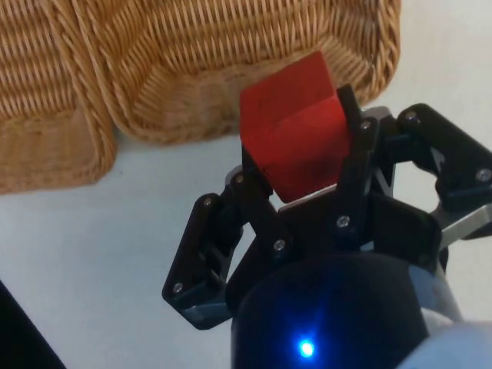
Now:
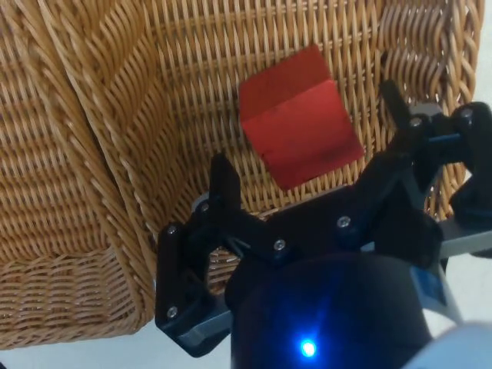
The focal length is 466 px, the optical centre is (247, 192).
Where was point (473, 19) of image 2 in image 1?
out of view
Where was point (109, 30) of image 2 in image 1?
out of view
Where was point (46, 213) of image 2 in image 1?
[16, 67]
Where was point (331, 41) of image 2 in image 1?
out of view
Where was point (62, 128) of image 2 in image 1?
out of view
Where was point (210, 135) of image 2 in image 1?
out of view
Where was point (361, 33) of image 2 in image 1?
out of view
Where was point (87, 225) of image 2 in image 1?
[54, 82]
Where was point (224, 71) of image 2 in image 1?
out of view
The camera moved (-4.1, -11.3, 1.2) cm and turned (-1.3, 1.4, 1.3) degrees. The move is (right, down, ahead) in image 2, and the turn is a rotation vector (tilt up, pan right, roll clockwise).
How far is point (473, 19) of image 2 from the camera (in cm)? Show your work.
In image 1: out of view, so can't triangulate
Depth: about 21.5 cm
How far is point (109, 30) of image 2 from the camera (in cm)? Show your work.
In image 1: out of view, so can't triangulate
Depth: about 22.9 cm
